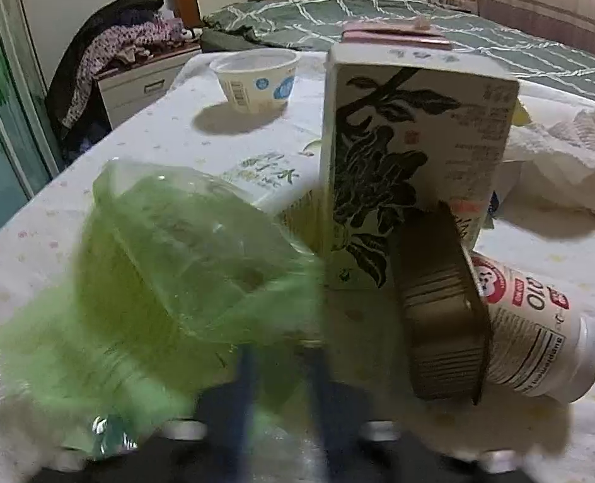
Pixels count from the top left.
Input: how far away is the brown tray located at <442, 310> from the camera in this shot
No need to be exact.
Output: 118 mm
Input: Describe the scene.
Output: A cluttered surface with a pale patterned cloth holds a crumpled green plastic bag, a carton with a dark plant print, a brown plastic tray, a bottle on its side and a white tub. Behind it is a bed with a green patterned cover, and a small cabinet with clothes piled on it stands at the left. Blurred dark gripper parts show at the bottom edge.
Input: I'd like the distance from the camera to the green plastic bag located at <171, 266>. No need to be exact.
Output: 134 mm
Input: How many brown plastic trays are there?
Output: One
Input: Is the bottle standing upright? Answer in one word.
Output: No
